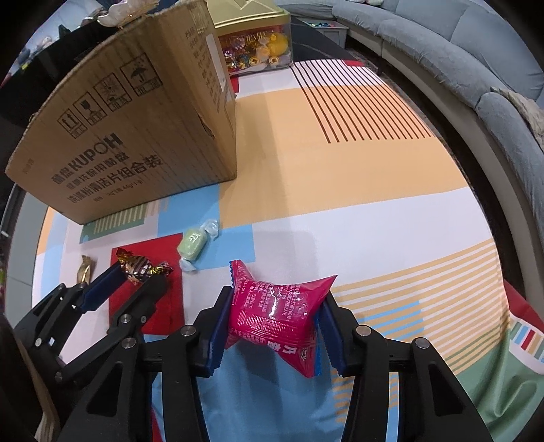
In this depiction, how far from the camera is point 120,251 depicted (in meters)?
0.138

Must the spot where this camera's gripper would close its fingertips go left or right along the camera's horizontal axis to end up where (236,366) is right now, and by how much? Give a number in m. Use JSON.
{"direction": "left", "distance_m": 0.028}

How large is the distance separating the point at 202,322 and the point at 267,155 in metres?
0.156

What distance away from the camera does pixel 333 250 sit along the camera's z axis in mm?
146

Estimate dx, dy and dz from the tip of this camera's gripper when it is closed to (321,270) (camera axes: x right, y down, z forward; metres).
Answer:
(0.031, -0.011, 0.013)

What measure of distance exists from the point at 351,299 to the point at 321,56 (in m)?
0.392

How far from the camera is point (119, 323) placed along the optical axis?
0.274ft

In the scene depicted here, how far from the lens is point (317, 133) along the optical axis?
0.190m

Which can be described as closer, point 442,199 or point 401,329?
point 401,329

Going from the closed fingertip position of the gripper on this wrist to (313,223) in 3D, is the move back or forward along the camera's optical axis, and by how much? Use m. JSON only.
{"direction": "forward", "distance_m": 0.027}

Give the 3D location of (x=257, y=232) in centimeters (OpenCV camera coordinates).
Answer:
(-1.4, -0.1, 15.9)

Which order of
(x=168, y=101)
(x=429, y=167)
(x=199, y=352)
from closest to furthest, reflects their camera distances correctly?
1. (x=199, y=352)
2. (x=168, y=101)
3. (x=429, y=167)

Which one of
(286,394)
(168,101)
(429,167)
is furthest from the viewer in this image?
(429,167)

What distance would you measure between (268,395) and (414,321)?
116 mm

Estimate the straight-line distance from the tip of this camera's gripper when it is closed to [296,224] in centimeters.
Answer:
5.4

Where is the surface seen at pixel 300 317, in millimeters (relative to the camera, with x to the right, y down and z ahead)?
(11, 37, 89)

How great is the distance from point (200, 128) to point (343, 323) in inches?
5.34

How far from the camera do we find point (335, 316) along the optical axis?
0.274 ft

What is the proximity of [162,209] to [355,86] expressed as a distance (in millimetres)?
289

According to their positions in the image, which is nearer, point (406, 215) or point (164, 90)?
point (164, 90)

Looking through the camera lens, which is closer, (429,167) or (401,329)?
(401,329)

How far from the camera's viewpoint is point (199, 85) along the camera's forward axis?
0.096m

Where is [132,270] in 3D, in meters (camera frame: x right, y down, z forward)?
(-0.104, 0.027, 0.126)

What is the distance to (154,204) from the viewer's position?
18.4cm

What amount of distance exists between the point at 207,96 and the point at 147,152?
6.0 cm

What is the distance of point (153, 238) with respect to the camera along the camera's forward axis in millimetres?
171

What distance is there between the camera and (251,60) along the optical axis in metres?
0.237
